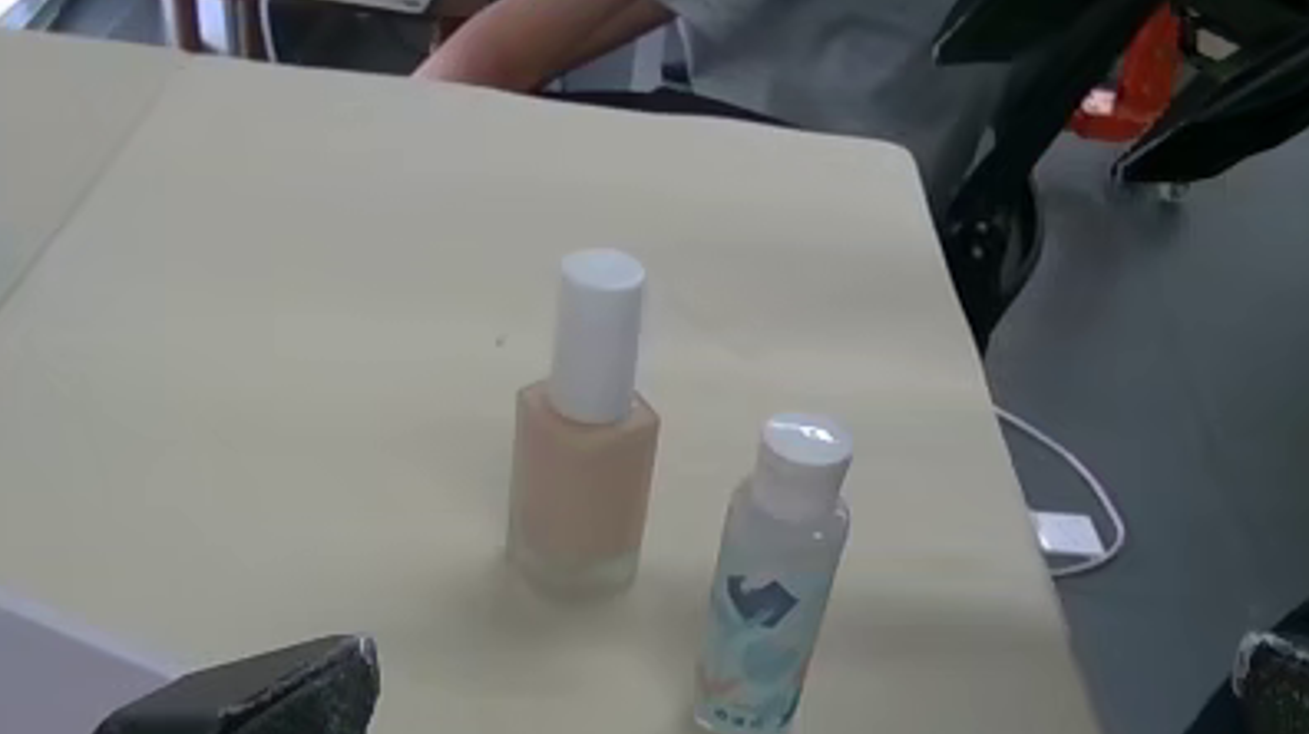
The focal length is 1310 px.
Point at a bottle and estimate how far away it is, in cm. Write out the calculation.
Position in the image: (785, 527)
Edge pixels: (719, 565), (827, 597)
Span in pixels = sqrt((827 - 719)^2 + (597 - 565)^2) = 113 px
True span ≈ 2.9 cm
Depth = focal length * true span / span in pixels = 1310 * 2.9 / 113 = 33.6 cm
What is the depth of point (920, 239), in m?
0.637
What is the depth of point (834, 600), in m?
0.425
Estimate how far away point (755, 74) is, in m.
1.014
